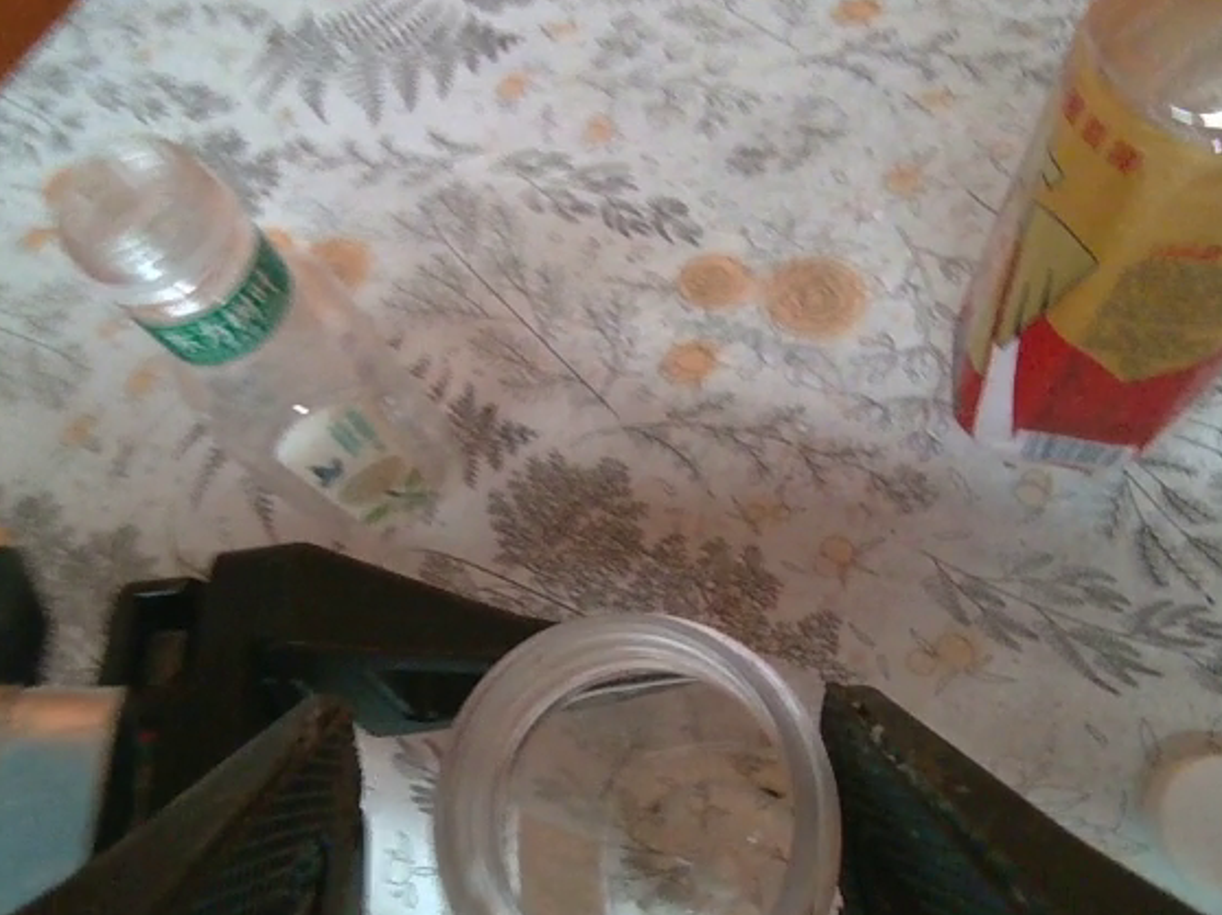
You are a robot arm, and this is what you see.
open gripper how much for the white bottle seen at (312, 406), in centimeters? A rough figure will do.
4
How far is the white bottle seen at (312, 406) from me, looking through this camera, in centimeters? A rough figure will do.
24
